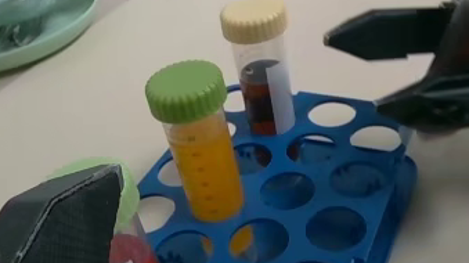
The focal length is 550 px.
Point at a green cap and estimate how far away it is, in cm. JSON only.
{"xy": [186, 92], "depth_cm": 22.1}
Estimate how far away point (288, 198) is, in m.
0.28
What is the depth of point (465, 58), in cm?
26.0
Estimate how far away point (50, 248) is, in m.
0.07
